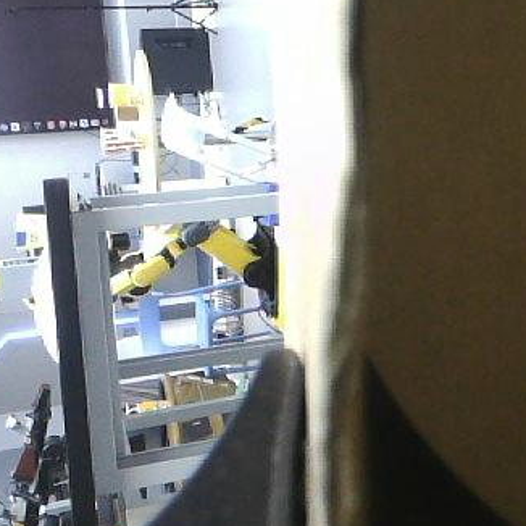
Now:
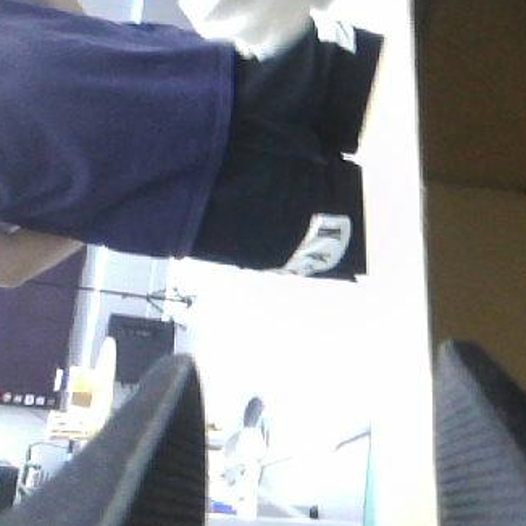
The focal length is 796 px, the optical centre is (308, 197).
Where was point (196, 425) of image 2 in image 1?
on the gripper
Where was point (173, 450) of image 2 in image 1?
on the gripper
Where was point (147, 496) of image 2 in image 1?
on the gripper
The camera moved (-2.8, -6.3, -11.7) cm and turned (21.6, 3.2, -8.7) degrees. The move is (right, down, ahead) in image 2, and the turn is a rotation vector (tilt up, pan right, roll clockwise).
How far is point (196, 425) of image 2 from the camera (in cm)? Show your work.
In image 1: it moves with the camera, so can't triangulate
Depth by eye ≈ 11.0 cm
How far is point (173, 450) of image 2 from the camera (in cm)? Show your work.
In image 1: it moves with the camera, so can't triangulate
Depth by eye ≈ 9.8 cm
